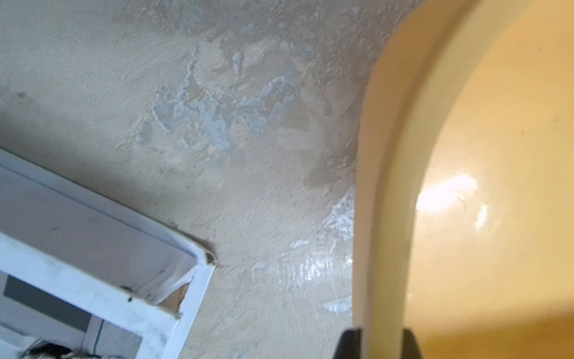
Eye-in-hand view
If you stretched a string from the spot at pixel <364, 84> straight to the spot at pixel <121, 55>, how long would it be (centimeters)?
Around 10.5 cm.
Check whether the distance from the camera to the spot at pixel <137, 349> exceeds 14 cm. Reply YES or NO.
YES.
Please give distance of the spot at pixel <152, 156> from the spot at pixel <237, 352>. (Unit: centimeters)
About 10.2 cm.
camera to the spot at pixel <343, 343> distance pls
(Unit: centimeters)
Close to 9.1 cm.
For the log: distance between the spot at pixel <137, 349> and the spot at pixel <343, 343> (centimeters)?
The distance is about 11.9 cm.
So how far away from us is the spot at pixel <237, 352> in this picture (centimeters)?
The depth is 23.1 cm.
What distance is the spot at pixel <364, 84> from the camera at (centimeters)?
Roughly 17.2 cm from the viewpoint.
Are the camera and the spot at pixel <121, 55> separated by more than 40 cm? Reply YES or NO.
NO.
